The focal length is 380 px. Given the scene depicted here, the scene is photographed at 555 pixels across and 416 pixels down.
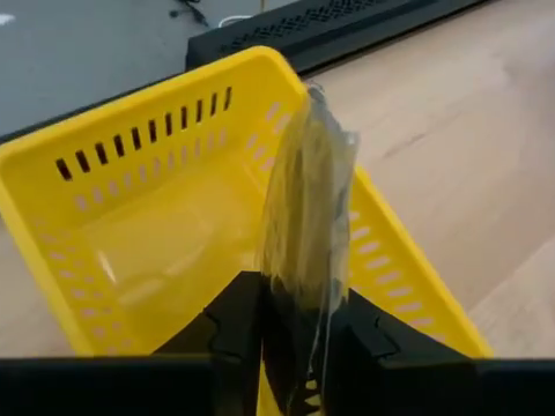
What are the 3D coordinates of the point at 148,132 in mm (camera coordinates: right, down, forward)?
(-48, -28, 137)

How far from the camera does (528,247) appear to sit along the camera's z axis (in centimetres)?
23.2

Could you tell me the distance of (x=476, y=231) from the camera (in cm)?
22.4

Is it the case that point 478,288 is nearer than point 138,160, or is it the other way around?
point 138,160

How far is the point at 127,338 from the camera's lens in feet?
0.47

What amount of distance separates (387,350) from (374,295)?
0.11 m

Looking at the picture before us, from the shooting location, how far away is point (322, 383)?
0.240ft

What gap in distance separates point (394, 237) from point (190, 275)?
0.281ft

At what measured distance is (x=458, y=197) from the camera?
22.8cm

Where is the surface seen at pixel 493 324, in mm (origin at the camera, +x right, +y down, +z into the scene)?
(114, 62, 207)

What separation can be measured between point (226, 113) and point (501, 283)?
177 millimetres

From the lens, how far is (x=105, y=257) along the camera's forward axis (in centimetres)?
15.0

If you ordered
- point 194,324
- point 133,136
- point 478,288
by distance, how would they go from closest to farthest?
1. point 194,324
2. point 133,136
3. point 478,288

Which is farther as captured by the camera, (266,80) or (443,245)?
(443,245)

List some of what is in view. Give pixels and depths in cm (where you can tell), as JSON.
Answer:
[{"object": "yellow tray", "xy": [120, 220], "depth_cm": 15.8}, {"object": "clear-wrapped dark pack", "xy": [310, 220]}]

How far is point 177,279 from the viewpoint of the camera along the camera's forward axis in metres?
0.16

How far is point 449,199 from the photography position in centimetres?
22.5

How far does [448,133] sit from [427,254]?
83mm
